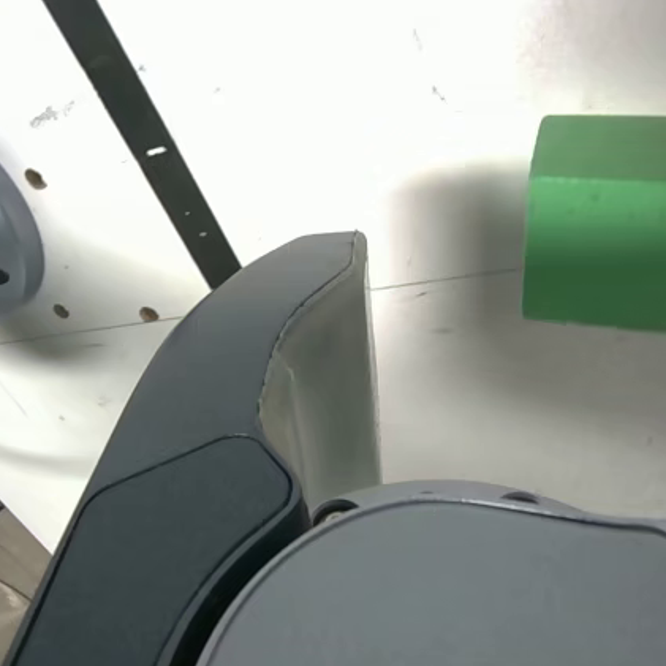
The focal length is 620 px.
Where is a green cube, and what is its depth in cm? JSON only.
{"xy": [620, 223], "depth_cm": 13.6}
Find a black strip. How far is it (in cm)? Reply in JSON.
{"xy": [117, 90], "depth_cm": 20.6}
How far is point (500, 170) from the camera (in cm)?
18.0
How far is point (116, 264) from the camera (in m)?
0.255
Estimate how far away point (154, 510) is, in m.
0.068
